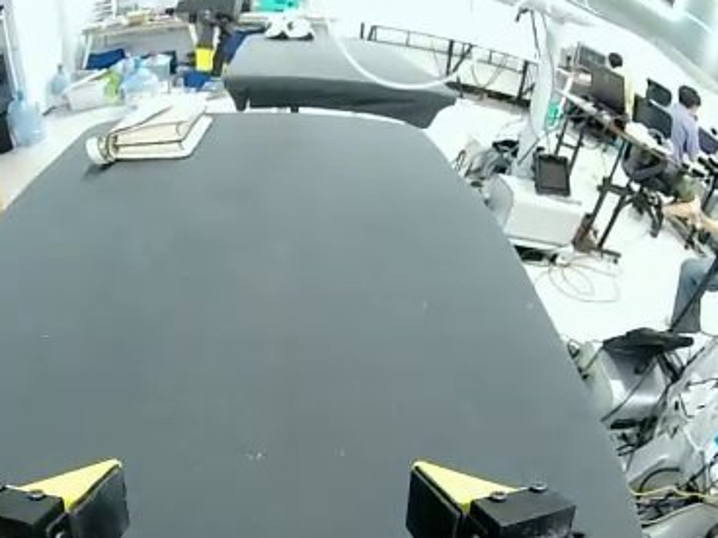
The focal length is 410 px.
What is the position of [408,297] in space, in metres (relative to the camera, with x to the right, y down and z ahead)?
(0.050, 0.027, 0.409)

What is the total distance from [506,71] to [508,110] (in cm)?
57.3

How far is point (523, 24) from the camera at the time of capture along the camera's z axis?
411.9cm

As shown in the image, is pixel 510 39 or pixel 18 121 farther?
pixel 510 39

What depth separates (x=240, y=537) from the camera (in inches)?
8.02

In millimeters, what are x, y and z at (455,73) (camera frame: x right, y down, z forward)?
(1230, -2306, 4416)

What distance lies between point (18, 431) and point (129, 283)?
185mm

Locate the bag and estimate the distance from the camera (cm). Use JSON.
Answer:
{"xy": [155, 133], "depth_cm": 58.3}

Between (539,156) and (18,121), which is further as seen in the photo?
(18,121)

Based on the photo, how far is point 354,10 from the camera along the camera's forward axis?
3.947 m

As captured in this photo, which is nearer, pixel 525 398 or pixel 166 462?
pixel 166 462

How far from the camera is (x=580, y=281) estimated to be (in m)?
1.979

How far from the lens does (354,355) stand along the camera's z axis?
338 millimetres

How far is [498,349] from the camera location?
0.373m

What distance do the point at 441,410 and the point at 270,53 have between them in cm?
156.1

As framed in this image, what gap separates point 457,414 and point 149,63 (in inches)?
167.25

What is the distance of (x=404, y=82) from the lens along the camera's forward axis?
1.214 meters

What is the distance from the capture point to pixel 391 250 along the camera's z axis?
469mm
